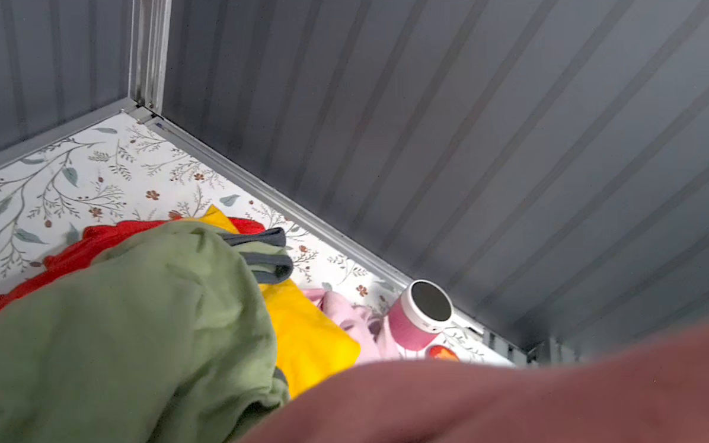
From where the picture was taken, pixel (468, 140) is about 20.7 inches away.
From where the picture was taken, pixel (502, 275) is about 23.7 inches away.
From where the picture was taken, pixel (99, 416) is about 5.8 inches away.
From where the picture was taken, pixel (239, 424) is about 7.5 inches away.
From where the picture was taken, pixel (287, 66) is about 21.7 inches away.
